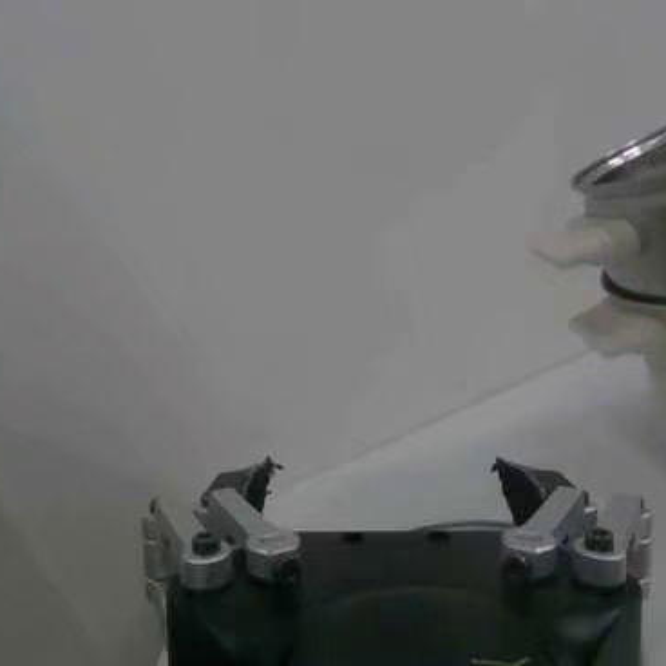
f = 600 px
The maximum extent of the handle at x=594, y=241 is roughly 2.5 inches.
